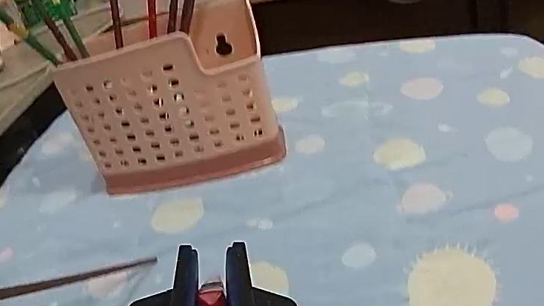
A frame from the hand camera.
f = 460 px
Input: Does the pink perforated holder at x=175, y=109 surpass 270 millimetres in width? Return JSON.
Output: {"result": false}
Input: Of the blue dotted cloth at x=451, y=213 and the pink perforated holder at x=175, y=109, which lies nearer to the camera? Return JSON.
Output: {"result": "blue dotted cloth"}
